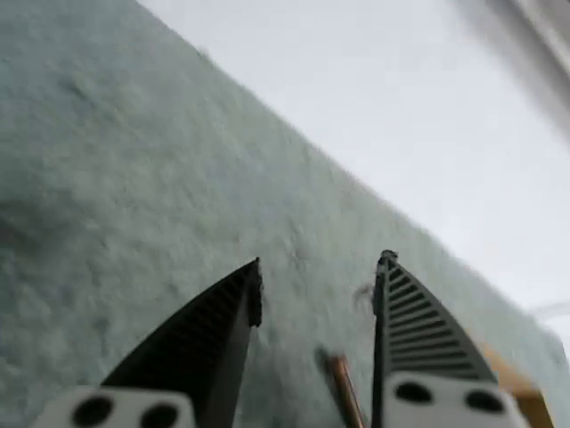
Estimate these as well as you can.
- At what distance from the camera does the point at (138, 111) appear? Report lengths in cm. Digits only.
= 29.6
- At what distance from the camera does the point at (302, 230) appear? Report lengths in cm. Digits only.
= 35.6
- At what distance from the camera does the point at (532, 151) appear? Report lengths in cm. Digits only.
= 45.9
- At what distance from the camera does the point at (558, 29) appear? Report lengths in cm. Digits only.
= 35.6
